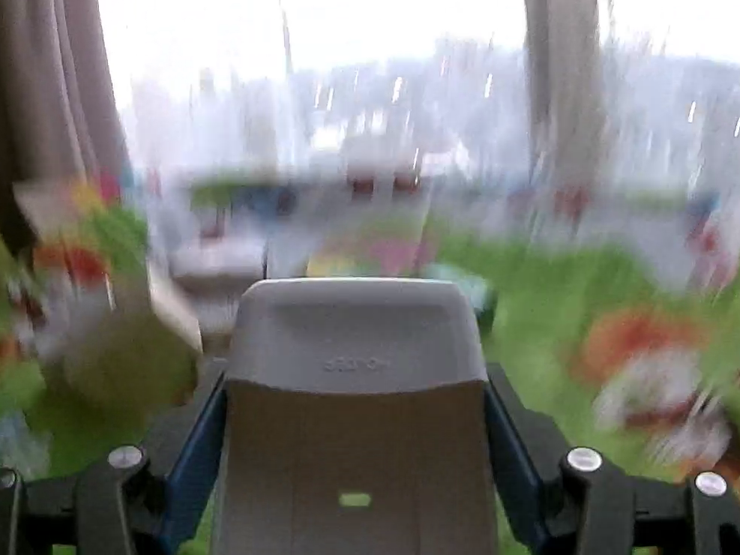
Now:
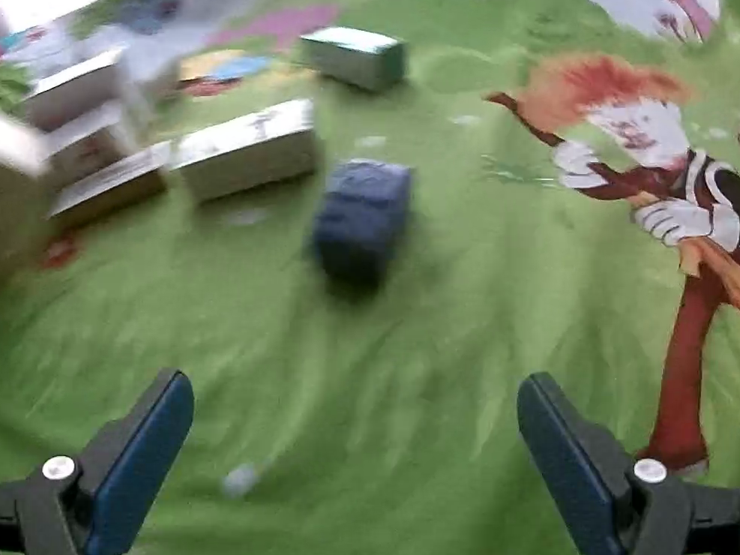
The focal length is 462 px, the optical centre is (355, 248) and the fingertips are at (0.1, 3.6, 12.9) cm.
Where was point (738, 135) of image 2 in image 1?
[739, 370]
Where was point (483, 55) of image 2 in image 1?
[553, 308]
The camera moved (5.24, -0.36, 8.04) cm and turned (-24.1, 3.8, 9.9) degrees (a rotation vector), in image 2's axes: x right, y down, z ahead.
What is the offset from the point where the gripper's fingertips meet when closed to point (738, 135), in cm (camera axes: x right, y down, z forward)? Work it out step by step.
Same point in image 1: (739, 370)
Lens distortion: too large to triangulate
Depth by eye: about 18.6 cm
Right of the camera: about 21.5 cm
Down from the camera: about -6.4 cm
Offset = (right, down, depth) - fingertips = (21.5, -6.4, 18.6) - (0.1, 3.6, 12.9) = (21.4, -10.0, 5.7) cm
Is that point where the fingertips would close? no
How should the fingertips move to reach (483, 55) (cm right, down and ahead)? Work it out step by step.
Same point in image 1: (553, 308)
Lens distortion: too large to triangulate
Depth by eye: about 27.1 cm
Right of the camera: about 8.3 cm
Down from the camera: about -12.5 cm
Offset = (right, down, depth) - fingertips = (8.3, -12.5, 27.1) - (0.1, 3.6, 12.9) = (8.2, -16.1, 14.2) cm
Is that point where the fingertips would close? no
